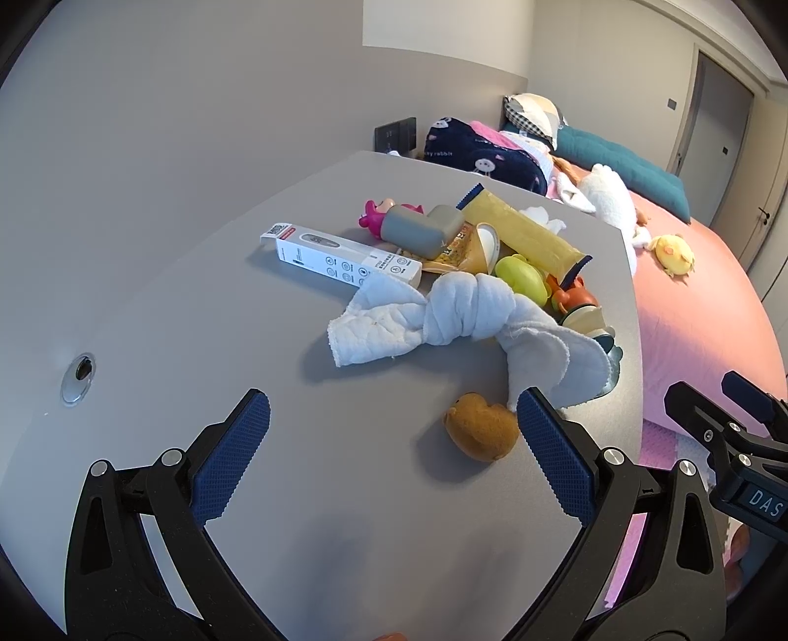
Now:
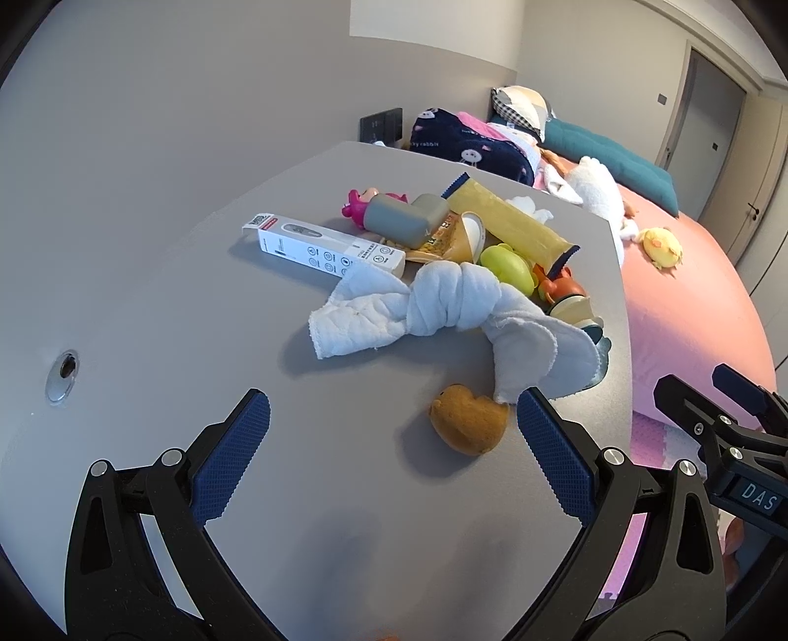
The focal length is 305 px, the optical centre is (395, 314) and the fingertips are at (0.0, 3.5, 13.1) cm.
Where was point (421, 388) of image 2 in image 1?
[437, 397]
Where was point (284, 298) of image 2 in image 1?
[302, 308]
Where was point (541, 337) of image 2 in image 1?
[553, 346]
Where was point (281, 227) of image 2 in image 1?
[299, 236]
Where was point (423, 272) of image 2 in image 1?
[440, 283]
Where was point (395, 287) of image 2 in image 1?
[412, 297]
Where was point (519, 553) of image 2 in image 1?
[525, 558]
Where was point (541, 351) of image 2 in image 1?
[554, 361]
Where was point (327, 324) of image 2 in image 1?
[346, 333]
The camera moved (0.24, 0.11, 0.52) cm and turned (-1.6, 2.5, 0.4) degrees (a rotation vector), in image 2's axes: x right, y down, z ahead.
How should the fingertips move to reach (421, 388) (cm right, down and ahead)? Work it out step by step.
Same point in image 1: (437, 397)
Lens distortion: small
Without the rotation = (437, 397) rotated by (1.6, -2.5, -0.4) degrees = (424, 387)
Parallax in x = 424 − 421 = 3 px, too small to triangulate
Depth ≈ 19.7 cm
Right of the camera = (x − centre x) × depth / focal length = (421 − 395) × 19.7 / 305 = 1.7 cm
Down from the camera = (y − centre y) × depth / focal length = (388 − 314) × 19.7 / 305 = 4.8 cm
Offset = (right, down, depth) − fingertips = (1.7, 4.8, 19.7) − (0.0, 3.5, 13.1) = (1.7, 1.3, 6.6) cm
Would closing now pinch that exact spot? no
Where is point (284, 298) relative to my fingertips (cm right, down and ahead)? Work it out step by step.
Same point in image 1: (302, 308)
Lens distortion: small
Without the rotation = (302, 308) rotated by (1.6, -2.5, -0.4) degrees = (287, 300)
Parallax in x = 287 − 284 = 3 px, too small to triangulate
Depth ≈ 24.1 cm
Right of the camera ≈ -9.2 cm
Down from the camera ≈ -1.3 cm
Offset = (right, down, depth) − fingertips = (-9.2, -1.3, 24.1) − (0.0, 3.5, 13.1) = (-9.2, -4.8, 11.0) cm
Would closing now pinch that exact spot? no
